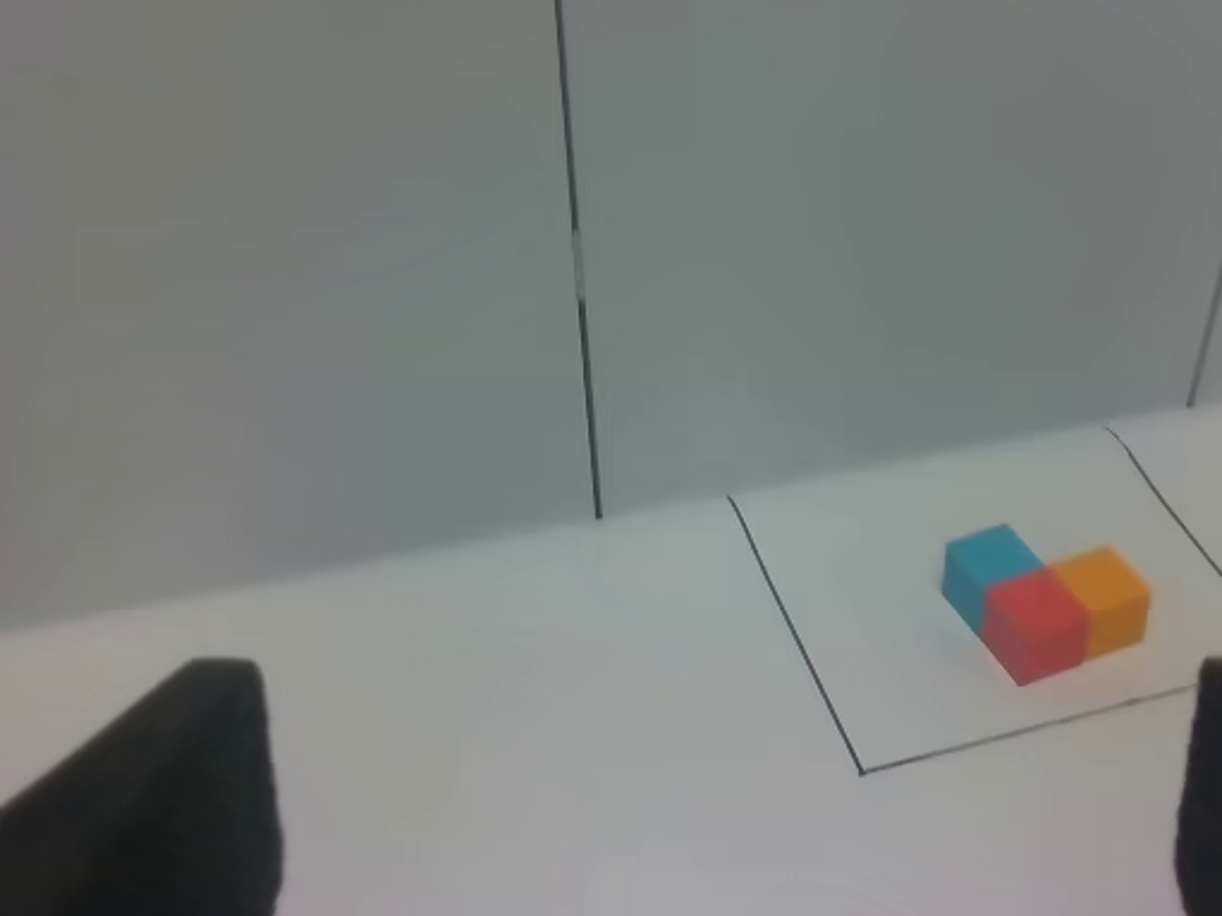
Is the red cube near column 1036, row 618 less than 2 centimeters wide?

No.

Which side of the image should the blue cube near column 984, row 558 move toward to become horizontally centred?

Left.

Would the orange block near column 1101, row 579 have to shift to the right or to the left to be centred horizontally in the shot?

Left.

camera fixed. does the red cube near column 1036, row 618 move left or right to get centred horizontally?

Left.

